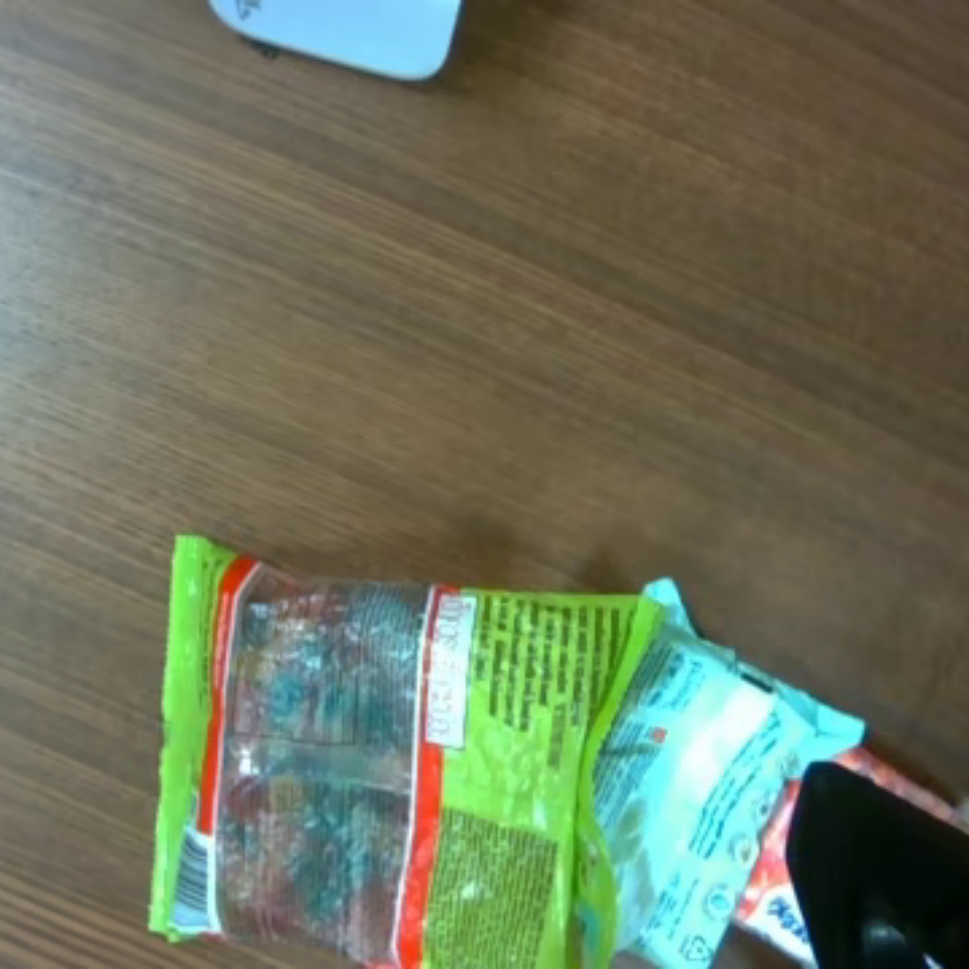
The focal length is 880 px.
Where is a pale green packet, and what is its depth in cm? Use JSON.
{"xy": [388, 709], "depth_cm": 27.1}
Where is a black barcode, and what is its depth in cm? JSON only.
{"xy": [192, 913], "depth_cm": 28.2}
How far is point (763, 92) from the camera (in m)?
0.330
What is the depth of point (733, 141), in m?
0.329
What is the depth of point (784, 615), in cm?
32.3
